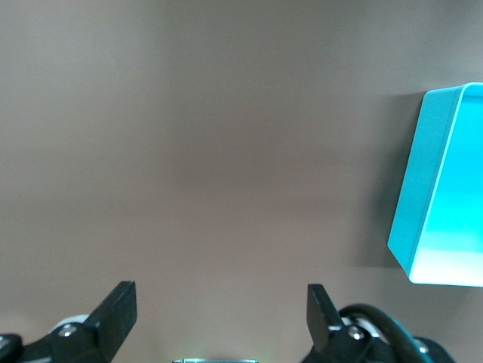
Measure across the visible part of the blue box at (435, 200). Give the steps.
Physical size: about 32.5 cm
Endpoints: (435, 90), (435, 283)
Size in pixels = 283 - 90 = 193 px
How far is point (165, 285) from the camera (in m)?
0.598
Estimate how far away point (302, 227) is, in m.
0.562
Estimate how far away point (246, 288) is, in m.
0.602
